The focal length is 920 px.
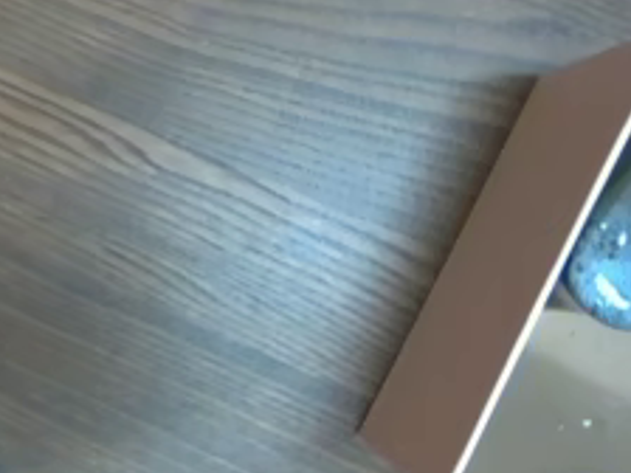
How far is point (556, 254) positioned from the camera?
33.5cm

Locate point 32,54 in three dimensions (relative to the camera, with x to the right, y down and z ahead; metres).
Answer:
(-0.127, -0.082, 0.395)

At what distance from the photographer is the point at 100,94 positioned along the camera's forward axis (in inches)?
15.82

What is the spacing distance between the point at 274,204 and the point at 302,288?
40 millimetres

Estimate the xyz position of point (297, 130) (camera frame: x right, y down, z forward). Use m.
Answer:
(-0.009, -0.048, 0.421)

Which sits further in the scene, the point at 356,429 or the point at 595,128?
the point at 356,429

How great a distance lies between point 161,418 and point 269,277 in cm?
7.9

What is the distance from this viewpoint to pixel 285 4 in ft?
1.38

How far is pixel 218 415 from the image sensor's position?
41.4 cm

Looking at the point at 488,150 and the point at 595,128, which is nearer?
the point at 595,128

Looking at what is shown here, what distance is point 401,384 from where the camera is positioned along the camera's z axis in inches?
16.16

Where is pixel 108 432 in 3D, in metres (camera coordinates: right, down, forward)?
(-0.092, 0.088, 0.403)

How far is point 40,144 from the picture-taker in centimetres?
39.6

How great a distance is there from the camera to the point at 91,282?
401 mm

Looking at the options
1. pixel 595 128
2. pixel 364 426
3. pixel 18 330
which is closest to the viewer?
pixel 595 128

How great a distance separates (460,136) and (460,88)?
22mm

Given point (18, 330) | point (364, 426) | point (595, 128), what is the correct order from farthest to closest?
point (364, 426)
point (18, 330)
point (595, 128)

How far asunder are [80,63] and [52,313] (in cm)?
11.4

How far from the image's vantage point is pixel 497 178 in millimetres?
424

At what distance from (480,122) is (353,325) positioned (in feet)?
0.35

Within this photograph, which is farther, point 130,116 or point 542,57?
point 542,57

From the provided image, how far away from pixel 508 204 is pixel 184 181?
0.443 ft

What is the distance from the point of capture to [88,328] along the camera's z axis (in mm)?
401
